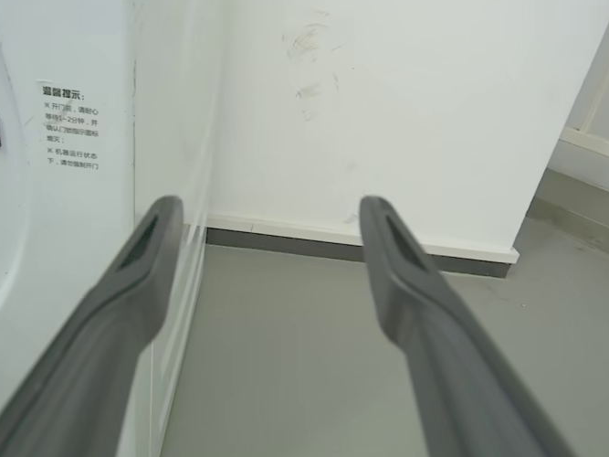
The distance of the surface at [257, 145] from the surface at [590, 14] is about 667 mm.
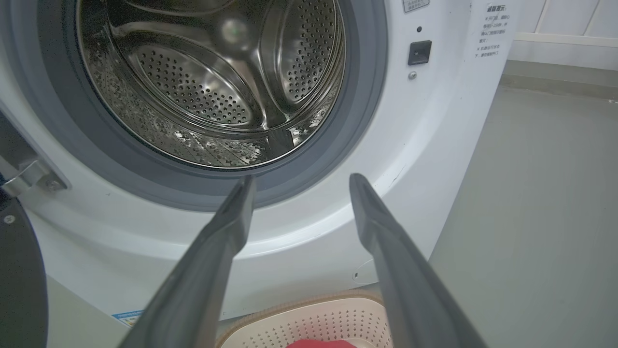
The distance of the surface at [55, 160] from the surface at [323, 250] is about 359 mm.
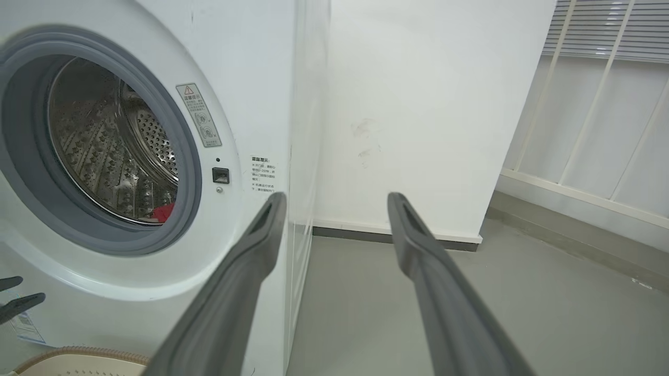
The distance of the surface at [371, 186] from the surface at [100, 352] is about 869 mm.
